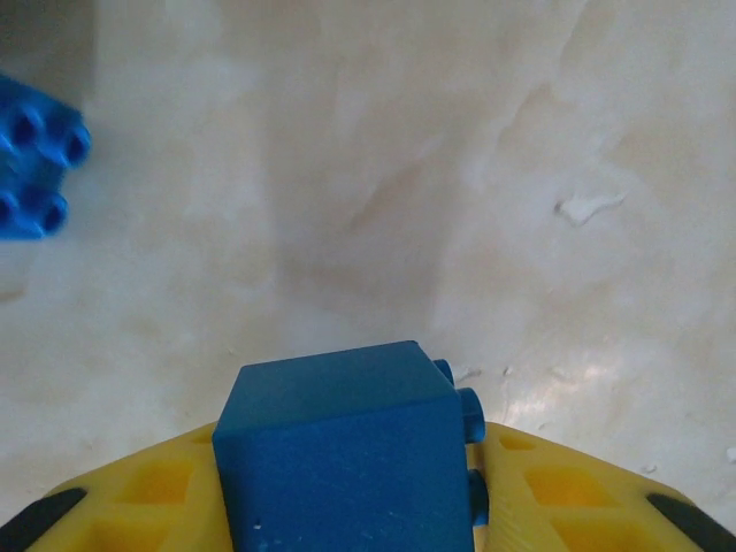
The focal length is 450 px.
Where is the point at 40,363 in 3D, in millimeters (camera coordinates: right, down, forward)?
(-78, 20, 109)

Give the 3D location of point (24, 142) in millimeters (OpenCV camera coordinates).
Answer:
(-64, -26, 85)

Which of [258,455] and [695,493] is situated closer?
[258,455]

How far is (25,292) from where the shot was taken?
10.7 cm

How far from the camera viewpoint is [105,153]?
10.5 centimetres

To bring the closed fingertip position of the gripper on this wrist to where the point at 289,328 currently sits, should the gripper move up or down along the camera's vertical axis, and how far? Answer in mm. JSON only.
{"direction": "up", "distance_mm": 22}

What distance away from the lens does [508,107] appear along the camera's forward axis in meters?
0.11

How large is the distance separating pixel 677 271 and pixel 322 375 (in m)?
0.09

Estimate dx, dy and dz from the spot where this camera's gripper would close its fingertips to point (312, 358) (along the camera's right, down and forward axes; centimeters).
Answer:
(-1.2, -1.6, 1.1)

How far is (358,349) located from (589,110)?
80 mm

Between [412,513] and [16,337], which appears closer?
[412,513]

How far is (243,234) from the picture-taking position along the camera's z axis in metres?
0.11

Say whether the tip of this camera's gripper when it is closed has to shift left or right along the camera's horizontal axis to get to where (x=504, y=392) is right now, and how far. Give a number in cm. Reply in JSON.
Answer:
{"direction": "right", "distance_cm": 3.5}

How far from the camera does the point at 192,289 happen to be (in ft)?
0.36

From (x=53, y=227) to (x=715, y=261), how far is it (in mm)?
158

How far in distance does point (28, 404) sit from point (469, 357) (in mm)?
109

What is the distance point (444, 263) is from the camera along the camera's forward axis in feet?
0.36

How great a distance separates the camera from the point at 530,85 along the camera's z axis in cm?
10.7

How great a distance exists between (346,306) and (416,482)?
47 millimetres

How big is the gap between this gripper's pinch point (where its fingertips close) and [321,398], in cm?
2.1

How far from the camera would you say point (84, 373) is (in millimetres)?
109

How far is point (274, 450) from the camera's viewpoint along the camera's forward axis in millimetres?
71

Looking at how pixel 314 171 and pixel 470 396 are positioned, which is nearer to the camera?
pixel 470 396

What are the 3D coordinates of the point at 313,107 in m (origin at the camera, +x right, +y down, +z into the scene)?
(-0.011, -0.040, 0.106)
